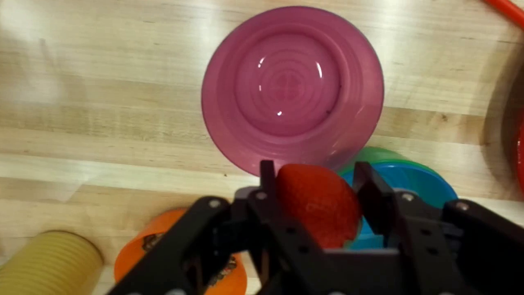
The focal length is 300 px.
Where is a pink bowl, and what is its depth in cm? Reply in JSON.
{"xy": [293, 85], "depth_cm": 23.8}
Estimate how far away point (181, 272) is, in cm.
8.3
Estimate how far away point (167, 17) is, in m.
0.222
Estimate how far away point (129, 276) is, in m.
0.082
